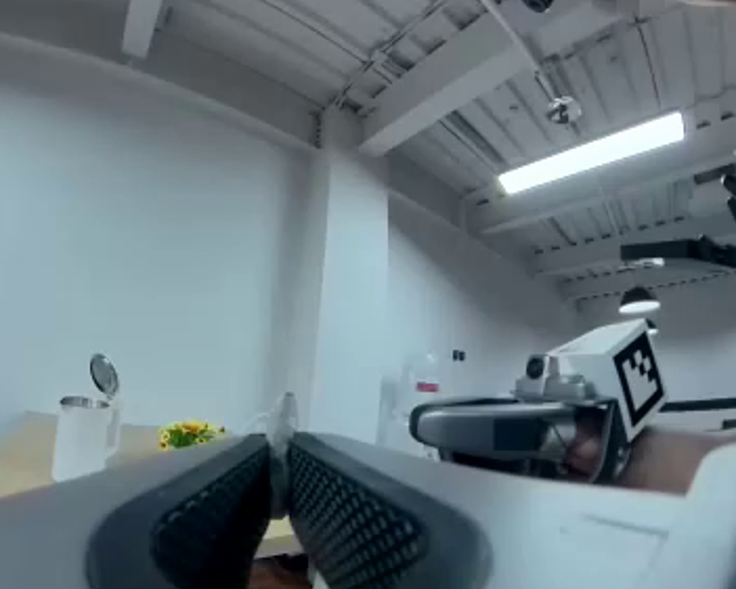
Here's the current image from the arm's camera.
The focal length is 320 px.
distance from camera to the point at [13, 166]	84.1 cm.
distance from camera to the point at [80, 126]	108.9 cm.
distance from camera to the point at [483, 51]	151.3 cm.
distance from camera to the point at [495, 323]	354.8 cm.
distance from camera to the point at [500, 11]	117.5 cm.
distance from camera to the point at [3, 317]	80.9 cm.
